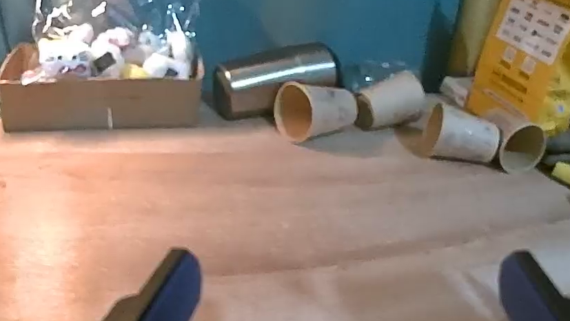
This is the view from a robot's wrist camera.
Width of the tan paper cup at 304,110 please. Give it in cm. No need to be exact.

About 6 cm

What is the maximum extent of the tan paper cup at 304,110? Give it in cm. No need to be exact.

About 10 cm

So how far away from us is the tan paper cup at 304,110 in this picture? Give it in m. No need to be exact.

About 0.51 m

